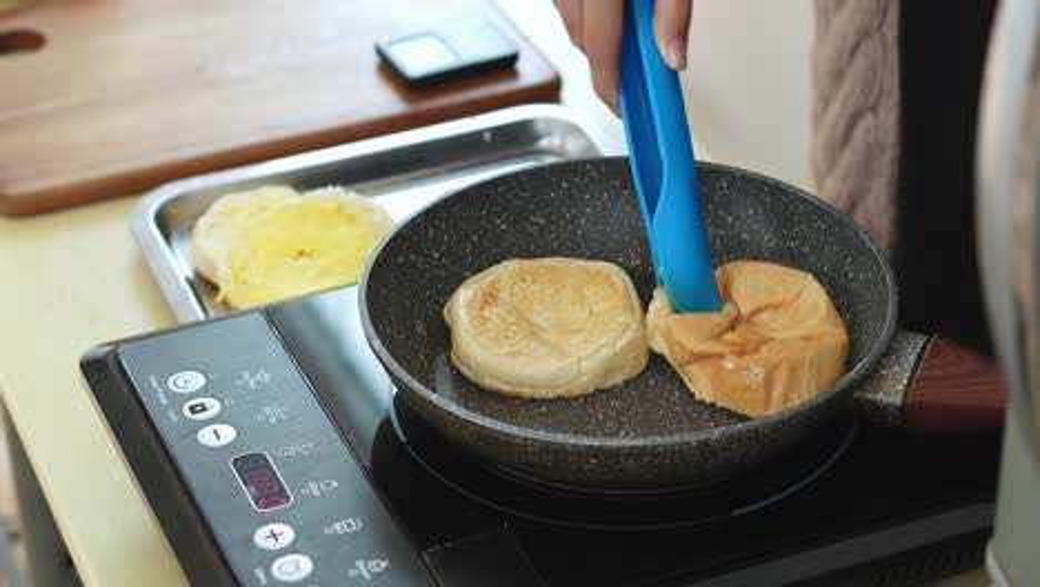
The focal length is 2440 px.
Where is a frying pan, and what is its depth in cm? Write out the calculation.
Location: (654, 399)
Edges: (361, 314), (921, 345)
Size in the image = sqrt((921 - 361)^2 + (345 - 314)^2) = 561 px
Physical size: about 26.1 cm
Depth = focal length * physical size / size in the image = 2440 * 26.1 / 561 = 113.5 cm
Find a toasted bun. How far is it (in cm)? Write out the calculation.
Location: (547, 327)
Edges: (452, 327), (643, 327)
Size in the image = 643 - 452 = 191 px
Physical size: about 8.8 cm
Depth = focal length * physical size / size in the image = 2440 * 8.8 / 191 = 112.4 cm
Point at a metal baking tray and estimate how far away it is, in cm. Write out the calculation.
Location: (363, 172)
Edges: (141, 243), (581, 118)
Size in the image = sqrt((581 - 141)^2 + (243 - 118)^2) = 457 px
Physical size: about 26.2 cm
Depth = focal length * physical size / size in the image = 2440 * 26.2 / 457 = 139.9 cm
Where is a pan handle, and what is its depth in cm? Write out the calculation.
Location: (934, 385)
Edges: (863, 383), (1005, 392)
Size in the image = sqrt((1005 - 863)^2 + (392 - 383)^2) = 142 px
Physical size: about 6.1 cm
Depth = focal length * physical size / size in the image = 2440 * 6.1 / 142 = 104.8 cm
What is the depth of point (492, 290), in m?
1.147
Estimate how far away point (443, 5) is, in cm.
157.6
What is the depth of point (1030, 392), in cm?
71.0
